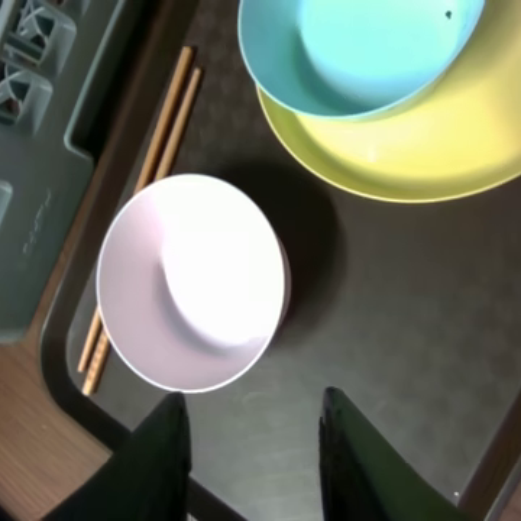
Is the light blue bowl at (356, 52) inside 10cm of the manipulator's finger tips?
No
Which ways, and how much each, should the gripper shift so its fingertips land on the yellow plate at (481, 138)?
Move 11.9cm right, 2.8cm up and 17.1cm forward.
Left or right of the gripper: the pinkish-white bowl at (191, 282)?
Left, no doubt.
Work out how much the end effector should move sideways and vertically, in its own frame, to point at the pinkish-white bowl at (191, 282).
Move 3.6cm left and 7.0cm down.
